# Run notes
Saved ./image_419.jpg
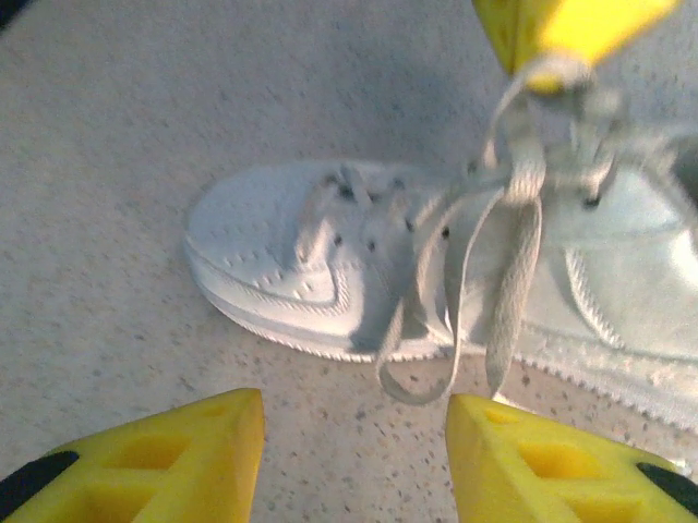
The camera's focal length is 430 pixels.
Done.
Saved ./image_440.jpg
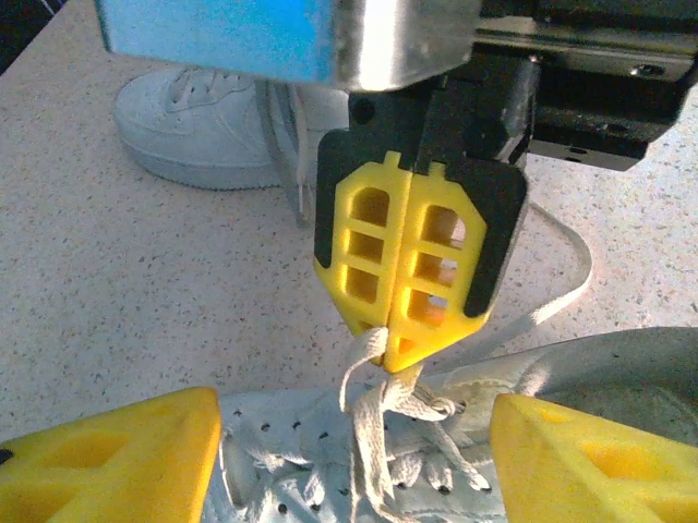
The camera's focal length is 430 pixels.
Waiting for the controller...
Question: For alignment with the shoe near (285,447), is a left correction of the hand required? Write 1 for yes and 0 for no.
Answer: 1

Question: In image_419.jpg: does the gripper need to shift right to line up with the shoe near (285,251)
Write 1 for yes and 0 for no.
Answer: 0

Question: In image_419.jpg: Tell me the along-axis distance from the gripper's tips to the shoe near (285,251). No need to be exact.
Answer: 7 cm.

